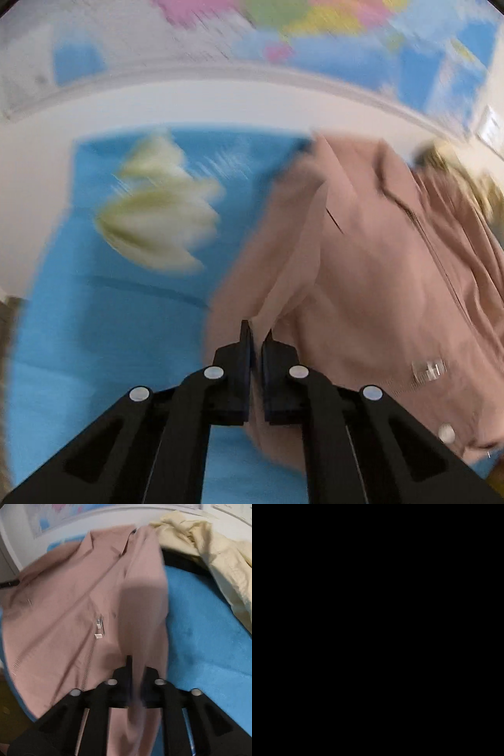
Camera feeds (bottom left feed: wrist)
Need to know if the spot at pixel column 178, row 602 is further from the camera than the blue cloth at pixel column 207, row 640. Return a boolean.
true
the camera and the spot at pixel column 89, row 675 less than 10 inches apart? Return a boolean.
true
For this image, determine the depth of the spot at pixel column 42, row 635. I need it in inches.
7.5 inches
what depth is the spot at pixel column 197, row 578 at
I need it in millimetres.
247 millimetres
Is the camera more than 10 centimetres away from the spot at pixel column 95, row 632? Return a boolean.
true
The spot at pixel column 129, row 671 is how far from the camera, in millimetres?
92 millimetres
